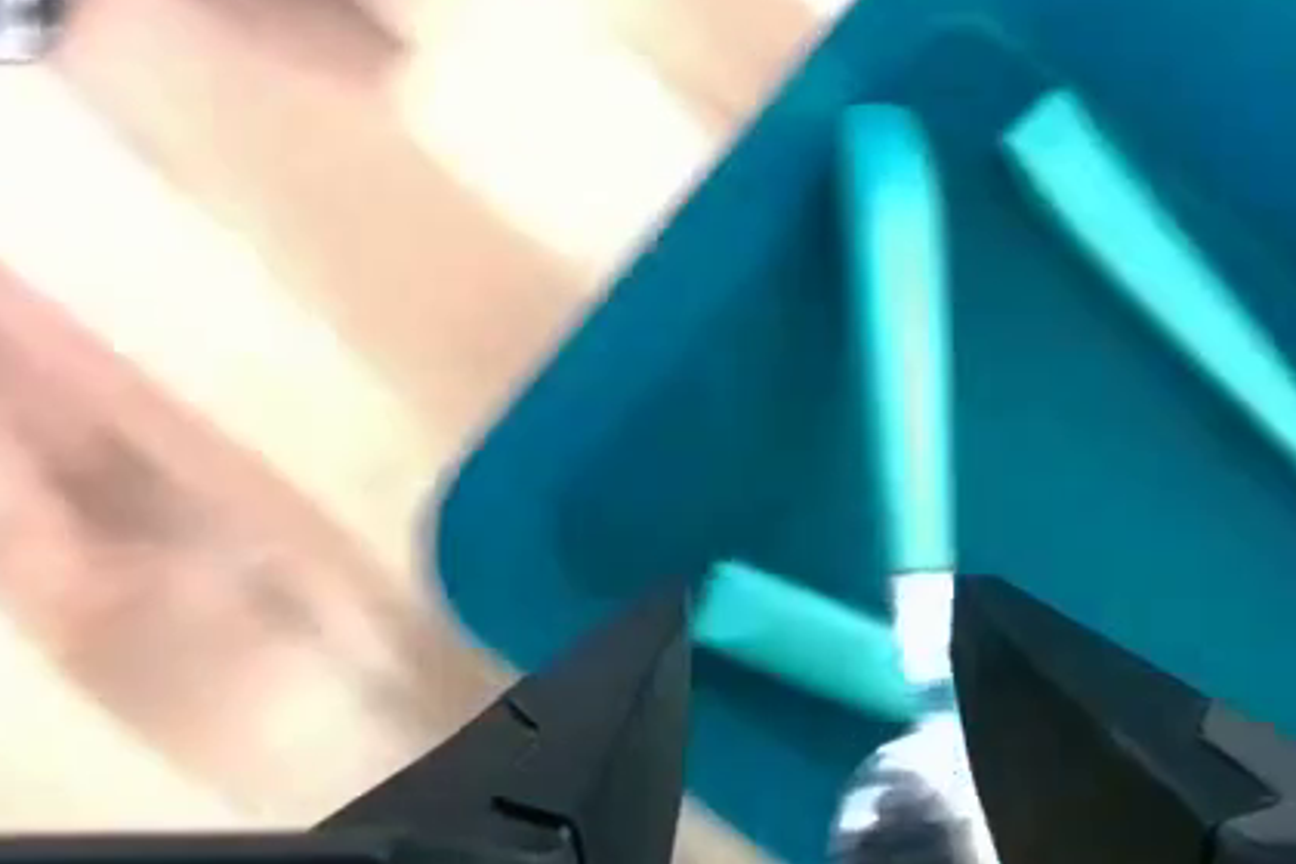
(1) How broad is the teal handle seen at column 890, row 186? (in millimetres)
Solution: I'd put it at 18 mm.
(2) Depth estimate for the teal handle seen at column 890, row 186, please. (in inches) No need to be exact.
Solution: About 8 in from the camera.
